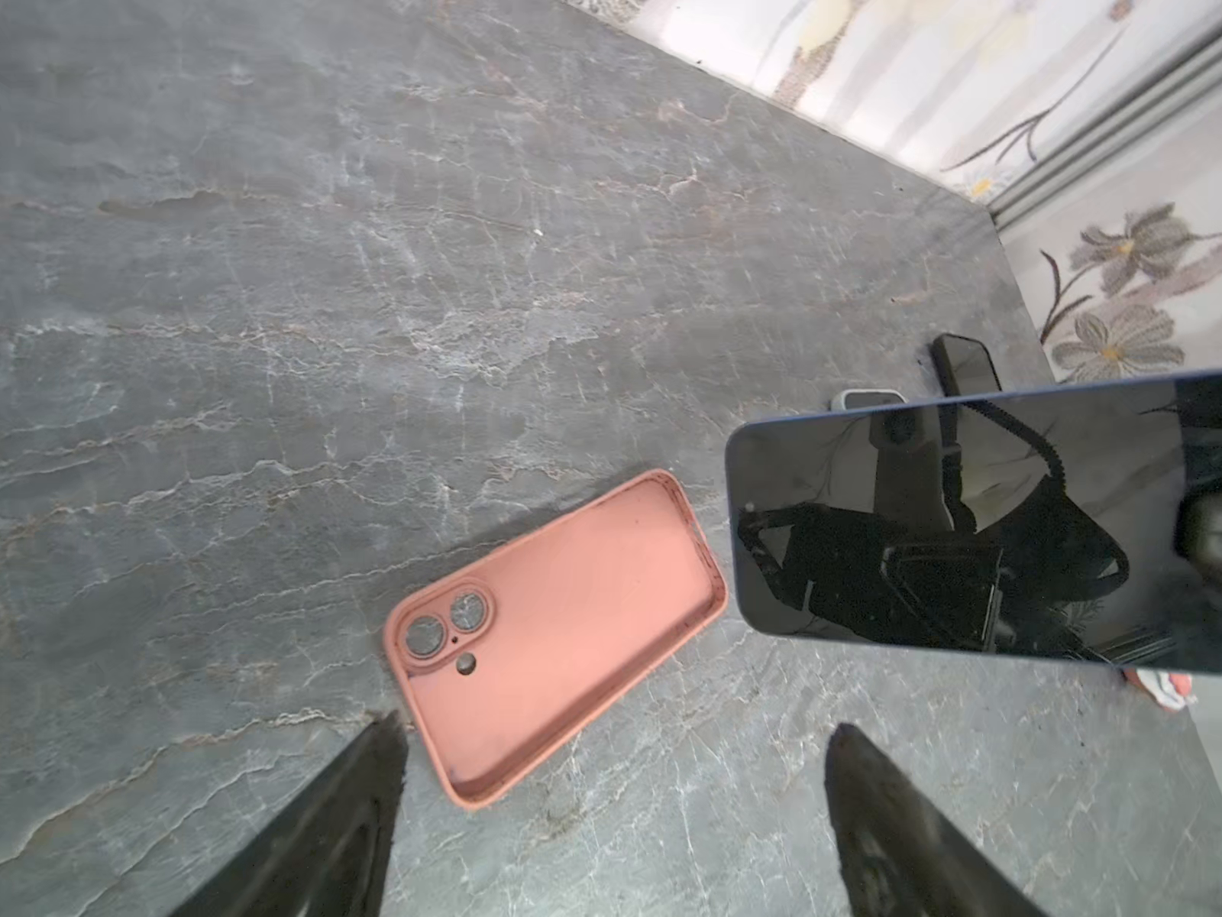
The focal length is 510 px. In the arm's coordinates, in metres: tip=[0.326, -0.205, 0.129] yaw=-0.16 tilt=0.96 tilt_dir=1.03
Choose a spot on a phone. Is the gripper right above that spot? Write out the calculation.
Phone: pixel (1098, 523)
Spot straight below the gripper: (460, 716)
Offset right in the picture ≈ 0.124 m
Offset up in the picture ≈ 0.044 m
Picture right, in the arm's axes = (cos(yaw), sin(yaw)) = (cos(-0.16), sin(-0.16)) = (0.987, -0.159)
Picture up, in the arm's axes = (-sin(yaw), cos(yaw)) = (0.159, 0.987)
Move = offset right × picture right + offset up × picture up = 0.124 × (0.987, -0.159) + 0.044 × (0.159, 0.987) = (0.129, 0.024) m
New position = tip + move = (0.326, -0.205) + (0.129, 0.024) = (0.455, -0.181) m
Distance to move = √(0.129² + 0.024²) = 0.131 m
Lined up (within 0.02 m)? 0.131 ≥ 0.02, so no
